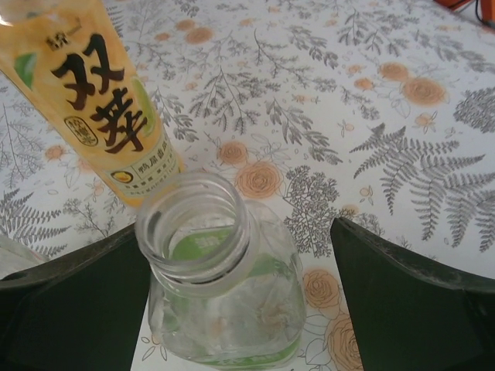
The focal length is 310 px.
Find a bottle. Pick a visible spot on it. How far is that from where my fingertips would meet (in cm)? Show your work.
Where the fingertips would meet: pixel (245, 223), depth ≈ 14.9 cm
Bottle: pixel (64, 56), depth ≈ 14.2 cm
Forward = object depth - fingertip depth = 14.2 - 14.9 = -0.7 cm
Right of the fingertips ≈ -8.5 cm
Down from the fingertips ≈ -8.0 cm
Straight-line distance = √(forward² + right² + down²) = √((-0.7)² + (-8.5)² + (-8.0)²) = 11.7 cm
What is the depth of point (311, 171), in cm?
27.2
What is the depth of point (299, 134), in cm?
29.7
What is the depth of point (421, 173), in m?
0.256
